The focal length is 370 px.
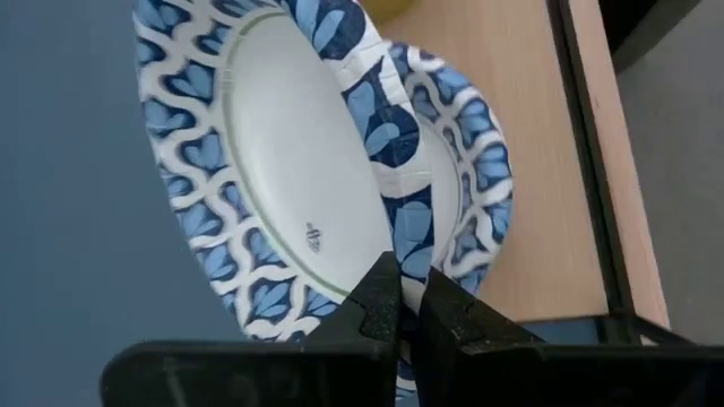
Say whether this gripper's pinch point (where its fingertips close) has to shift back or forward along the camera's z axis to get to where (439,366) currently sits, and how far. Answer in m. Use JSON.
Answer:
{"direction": "back", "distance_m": 0.042}

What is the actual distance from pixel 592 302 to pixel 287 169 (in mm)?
201

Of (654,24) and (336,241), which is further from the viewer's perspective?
(654,24)

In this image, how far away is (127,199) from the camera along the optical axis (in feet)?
1.223

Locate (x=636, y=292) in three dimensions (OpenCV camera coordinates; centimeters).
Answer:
(17.2, 5.5, 23.1)

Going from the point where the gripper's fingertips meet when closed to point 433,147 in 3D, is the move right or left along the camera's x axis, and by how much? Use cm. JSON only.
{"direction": "right", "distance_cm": 3.0}

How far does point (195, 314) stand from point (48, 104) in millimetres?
304

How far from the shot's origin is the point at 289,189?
18.5cm

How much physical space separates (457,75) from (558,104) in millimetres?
80

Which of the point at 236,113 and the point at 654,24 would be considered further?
the point at 654,24

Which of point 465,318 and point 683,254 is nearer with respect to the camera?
point 465,318

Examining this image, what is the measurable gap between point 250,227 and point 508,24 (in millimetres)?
211

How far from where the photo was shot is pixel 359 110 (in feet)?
0.279

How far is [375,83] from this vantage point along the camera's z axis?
8.2cm

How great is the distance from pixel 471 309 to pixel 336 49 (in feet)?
0.212

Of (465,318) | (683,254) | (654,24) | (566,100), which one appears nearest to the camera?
(465,318)

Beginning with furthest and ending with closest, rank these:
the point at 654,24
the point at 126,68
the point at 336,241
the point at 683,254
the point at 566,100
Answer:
the point at 683,254 > the point at 654,24 > the point at 126,68 > the point at 566,100 > the point at 336,241

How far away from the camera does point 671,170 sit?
958 millimetres

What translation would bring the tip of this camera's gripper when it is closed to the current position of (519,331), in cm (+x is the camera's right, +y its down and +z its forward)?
(1.6, 0.3, -4.7)

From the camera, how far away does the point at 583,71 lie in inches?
9.78

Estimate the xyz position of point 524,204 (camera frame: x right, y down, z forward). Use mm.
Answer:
(102, -1, 235)

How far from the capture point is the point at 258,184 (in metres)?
0.193

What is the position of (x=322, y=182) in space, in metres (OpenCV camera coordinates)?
(-0.020, -0.011, 0.170)

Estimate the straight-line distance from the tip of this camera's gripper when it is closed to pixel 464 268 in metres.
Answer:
0.089

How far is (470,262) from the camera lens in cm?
18.7

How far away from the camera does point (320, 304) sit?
0.589 ft

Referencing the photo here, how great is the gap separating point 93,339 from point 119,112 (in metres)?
0.236
